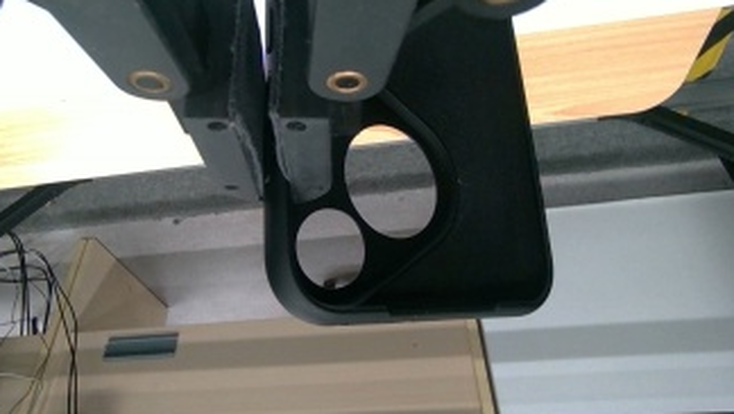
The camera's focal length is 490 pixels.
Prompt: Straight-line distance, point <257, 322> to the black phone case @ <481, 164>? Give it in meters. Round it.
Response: Around 1.3 m

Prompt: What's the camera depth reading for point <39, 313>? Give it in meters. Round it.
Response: Around 1.5 m

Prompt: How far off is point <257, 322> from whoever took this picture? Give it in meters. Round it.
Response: Around 1.4 m

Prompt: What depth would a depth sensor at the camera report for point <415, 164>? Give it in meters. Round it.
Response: Around 1.4 m

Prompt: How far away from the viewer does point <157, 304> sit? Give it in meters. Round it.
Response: Around 1.9 m

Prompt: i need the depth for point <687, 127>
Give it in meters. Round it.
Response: Around 1.2 m

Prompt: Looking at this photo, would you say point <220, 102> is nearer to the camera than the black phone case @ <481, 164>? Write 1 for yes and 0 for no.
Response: 1

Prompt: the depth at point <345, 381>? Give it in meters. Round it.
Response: Around 1.2 m

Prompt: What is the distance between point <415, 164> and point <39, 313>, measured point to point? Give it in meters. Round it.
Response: Around 1.3 m

